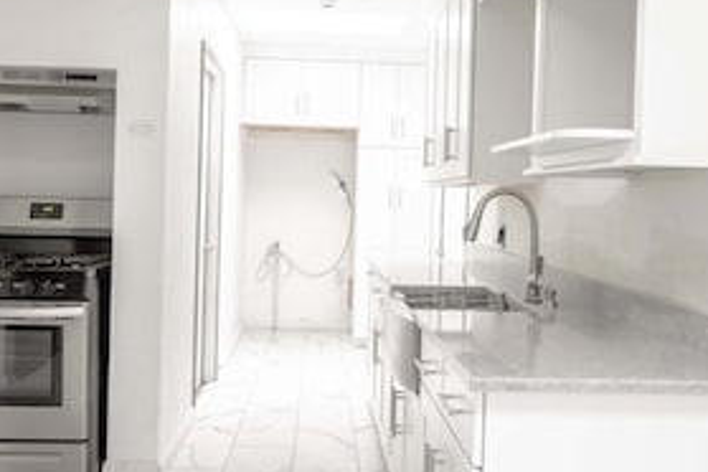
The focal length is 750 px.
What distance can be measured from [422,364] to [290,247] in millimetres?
4719

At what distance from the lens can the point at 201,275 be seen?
14.3ft

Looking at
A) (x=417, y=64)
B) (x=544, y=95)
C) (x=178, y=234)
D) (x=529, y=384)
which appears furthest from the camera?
(x=417, y=64)

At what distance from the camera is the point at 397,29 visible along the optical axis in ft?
18.0

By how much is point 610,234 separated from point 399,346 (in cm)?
76

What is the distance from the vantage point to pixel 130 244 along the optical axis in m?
3.17

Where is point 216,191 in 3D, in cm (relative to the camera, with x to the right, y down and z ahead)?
(-88, -28, 477)

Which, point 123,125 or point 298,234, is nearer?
point 123,125

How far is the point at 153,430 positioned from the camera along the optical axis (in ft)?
10.5

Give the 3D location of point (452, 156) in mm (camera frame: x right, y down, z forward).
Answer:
(406, -331, 3108)

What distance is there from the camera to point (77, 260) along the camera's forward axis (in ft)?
10.5

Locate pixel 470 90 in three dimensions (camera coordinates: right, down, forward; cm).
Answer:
(44, -55, 284)

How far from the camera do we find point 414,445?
2230mm

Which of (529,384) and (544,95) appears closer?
(529,384)

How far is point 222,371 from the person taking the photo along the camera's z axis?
206 inches

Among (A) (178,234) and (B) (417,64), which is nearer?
(A) (178,234)

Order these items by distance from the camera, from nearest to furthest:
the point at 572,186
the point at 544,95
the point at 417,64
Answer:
the point at 544,95 → the point at 572,186 → the point at 417,64

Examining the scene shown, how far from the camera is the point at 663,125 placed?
1463mm

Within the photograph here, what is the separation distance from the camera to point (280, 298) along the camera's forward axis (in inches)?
268

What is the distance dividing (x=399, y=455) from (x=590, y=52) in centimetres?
145

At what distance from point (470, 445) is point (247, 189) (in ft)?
17.7

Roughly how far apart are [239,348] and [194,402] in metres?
1.73

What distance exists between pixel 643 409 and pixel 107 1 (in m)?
2.65
